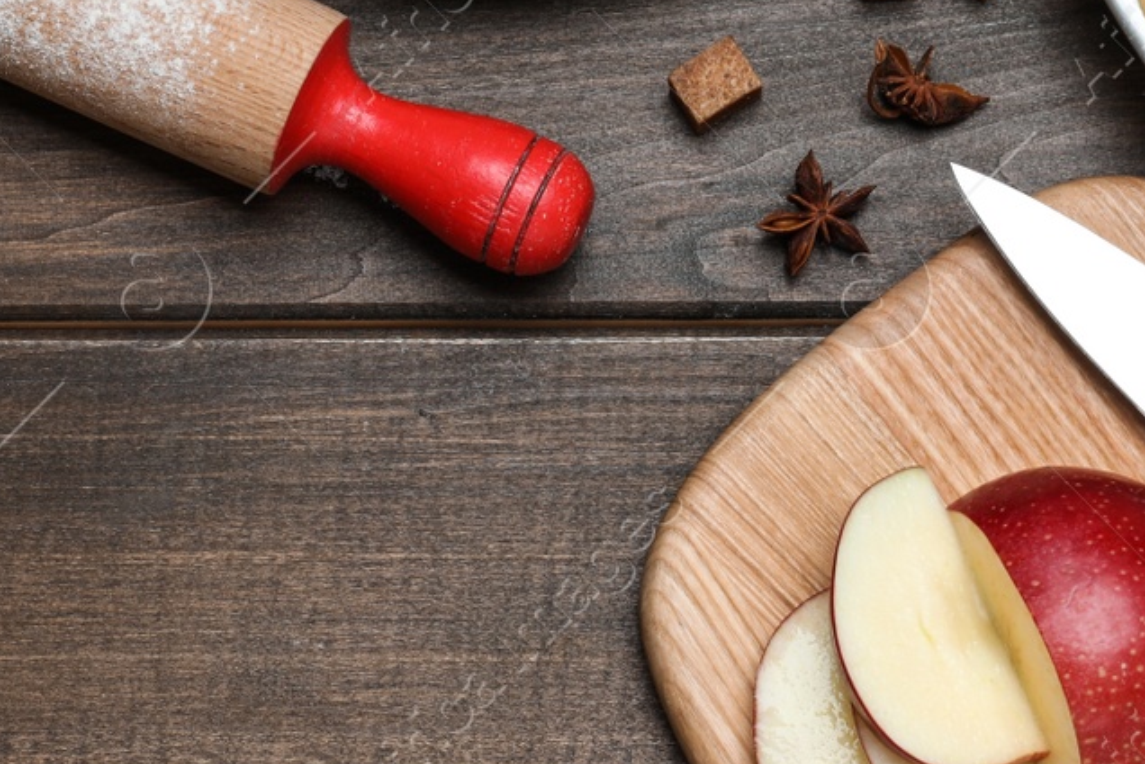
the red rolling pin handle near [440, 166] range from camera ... 19.4 in.
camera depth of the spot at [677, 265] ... 20.5 in.
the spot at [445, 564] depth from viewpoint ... 20.4 in.
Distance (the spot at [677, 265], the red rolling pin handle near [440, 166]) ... 2.3 in.
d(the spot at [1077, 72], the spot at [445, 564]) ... 6.8 in.
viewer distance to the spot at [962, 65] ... 20.6 in.
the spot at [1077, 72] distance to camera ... 20.6 in.
